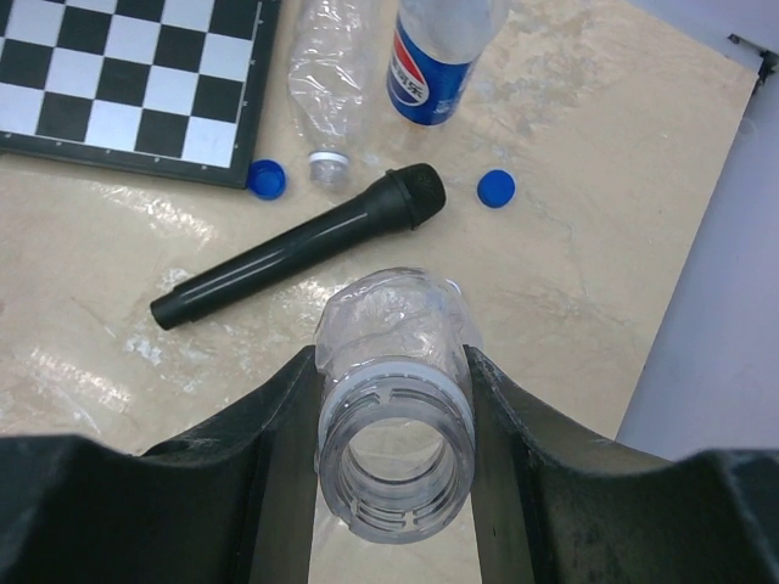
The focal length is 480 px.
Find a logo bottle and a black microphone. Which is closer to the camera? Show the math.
Logo bottle: pixel (427, 55), depth ≈ 26.4 cm
Black microphone: pixel (306, 242), depth ≈ 35.2 cm
Compare the depths: 26.4 < 35.2
Closer to the camera: logo bottle
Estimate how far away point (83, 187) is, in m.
0.369
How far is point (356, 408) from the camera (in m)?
0.095
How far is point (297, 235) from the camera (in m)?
0.353
